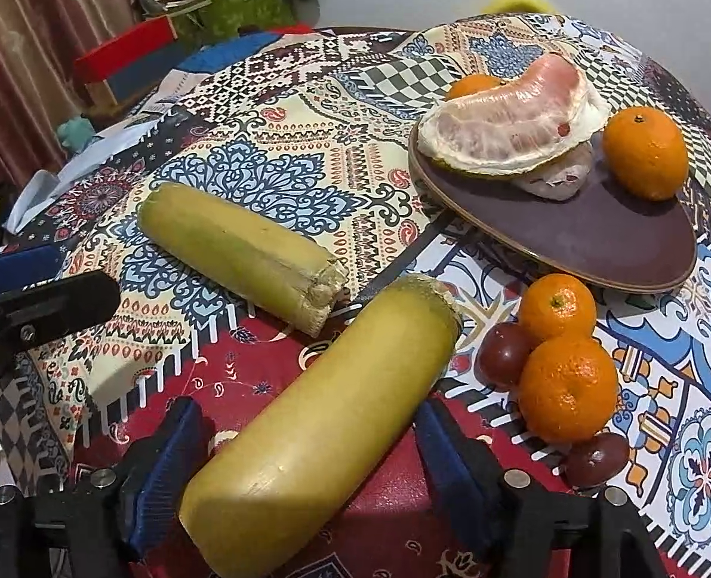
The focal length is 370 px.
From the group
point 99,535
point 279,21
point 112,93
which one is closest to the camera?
point 99,535

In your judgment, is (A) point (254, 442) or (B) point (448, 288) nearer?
(A) point (254, 442)

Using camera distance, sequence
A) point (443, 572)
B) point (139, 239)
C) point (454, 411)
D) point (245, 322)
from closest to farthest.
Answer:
point (443, 572) → point (454, 411) → point (245, 322) → point (139, 239)

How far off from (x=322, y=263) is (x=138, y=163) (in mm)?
254

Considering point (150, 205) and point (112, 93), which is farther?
point (112, 93)

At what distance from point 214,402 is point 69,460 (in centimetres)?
8.1

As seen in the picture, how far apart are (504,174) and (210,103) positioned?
0.951 ft

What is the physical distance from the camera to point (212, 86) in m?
0.33

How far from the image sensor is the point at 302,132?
232 millimetres

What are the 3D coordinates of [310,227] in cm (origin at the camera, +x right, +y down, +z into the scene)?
(-2.2, -3.0, 18.1)

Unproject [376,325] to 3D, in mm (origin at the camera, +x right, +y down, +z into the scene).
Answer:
(7, 11, 115)

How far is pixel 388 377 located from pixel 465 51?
38.8 centimetres

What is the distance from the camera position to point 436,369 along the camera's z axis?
0.12m

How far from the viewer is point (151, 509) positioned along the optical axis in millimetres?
62

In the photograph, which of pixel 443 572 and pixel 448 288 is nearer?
pixel 443 572

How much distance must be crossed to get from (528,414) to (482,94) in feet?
0.53

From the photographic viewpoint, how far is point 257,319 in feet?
0.50

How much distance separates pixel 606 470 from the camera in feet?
0.30

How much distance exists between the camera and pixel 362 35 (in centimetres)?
34.8

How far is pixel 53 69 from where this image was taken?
0.98 metres

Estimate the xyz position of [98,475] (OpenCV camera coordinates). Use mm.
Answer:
(-59, 44, 63)

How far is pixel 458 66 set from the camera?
31.2 centimetres
